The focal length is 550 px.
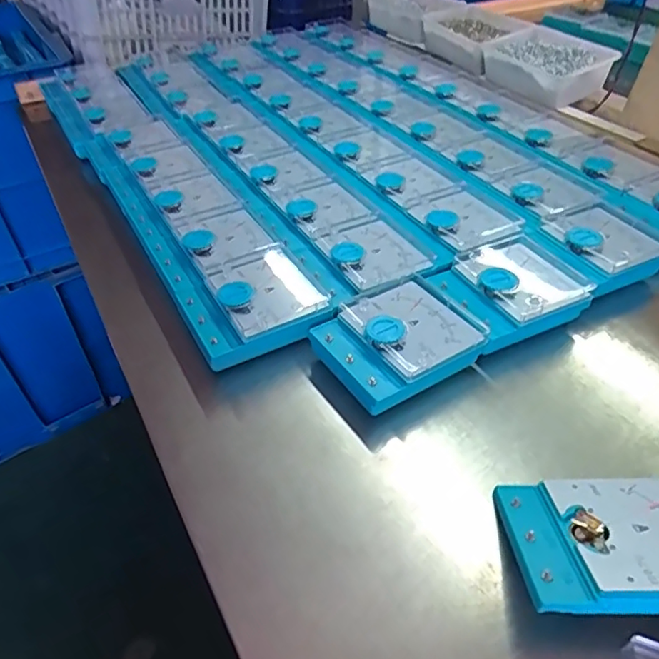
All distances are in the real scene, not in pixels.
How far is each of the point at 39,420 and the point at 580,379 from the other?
1.26m

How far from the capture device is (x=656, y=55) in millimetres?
683

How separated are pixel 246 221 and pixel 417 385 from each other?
0.893 ft

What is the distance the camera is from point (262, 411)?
450 mm

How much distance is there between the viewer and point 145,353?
20.41 inches

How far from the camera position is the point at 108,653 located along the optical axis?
39.07 inches

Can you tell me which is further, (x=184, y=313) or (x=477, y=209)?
(x=477, y=209)

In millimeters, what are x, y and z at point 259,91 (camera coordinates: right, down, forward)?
(-107, -363, 856)

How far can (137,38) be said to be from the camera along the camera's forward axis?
3.603ft

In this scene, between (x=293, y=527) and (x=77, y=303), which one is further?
(x=77, y=303)

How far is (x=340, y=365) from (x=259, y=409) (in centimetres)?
7.8

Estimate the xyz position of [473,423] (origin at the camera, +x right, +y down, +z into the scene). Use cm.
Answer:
(11.0, 7.2, 42.2)

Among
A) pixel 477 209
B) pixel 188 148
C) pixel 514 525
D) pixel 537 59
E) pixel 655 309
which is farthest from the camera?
pixel 537 59

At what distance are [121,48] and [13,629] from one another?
112.6 cm

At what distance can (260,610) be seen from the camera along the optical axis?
329mm

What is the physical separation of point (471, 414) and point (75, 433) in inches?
47.25

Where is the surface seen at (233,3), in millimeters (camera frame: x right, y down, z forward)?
(-195, -667, 1151)

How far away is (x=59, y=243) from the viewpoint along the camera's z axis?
116.6 cm

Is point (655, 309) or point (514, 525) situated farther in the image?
point (655, 309)

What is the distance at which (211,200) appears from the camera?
2.032 ft

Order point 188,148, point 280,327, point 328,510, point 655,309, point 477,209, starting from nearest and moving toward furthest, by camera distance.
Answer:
point 328,510 → point 280,327 → point 655,309 → point 477,209 → point 188,148

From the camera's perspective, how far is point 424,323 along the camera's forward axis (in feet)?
1.50

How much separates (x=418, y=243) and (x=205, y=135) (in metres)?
0.36
